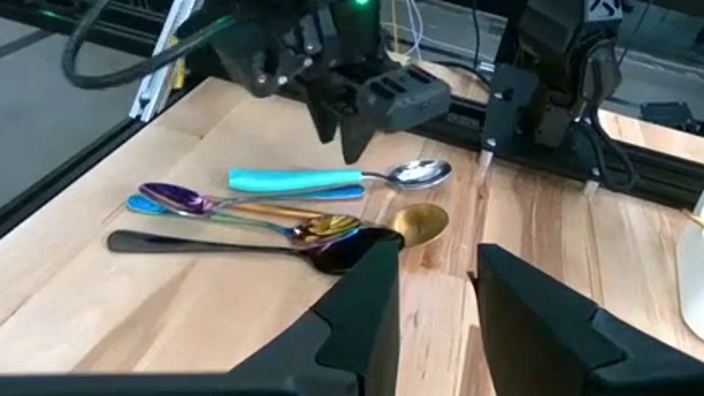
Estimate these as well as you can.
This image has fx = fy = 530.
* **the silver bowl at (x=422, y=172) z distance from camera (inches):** 18.8
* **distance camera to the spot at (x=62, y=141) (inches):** 69.5
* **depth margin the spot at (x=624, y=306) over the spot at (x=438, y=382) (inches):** 2.6
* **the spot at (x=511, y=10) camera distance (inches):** 32.0
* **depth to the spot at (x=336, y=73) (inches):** 12.7
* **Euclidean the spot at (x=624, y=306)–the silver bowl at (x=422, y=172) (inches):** 7.8
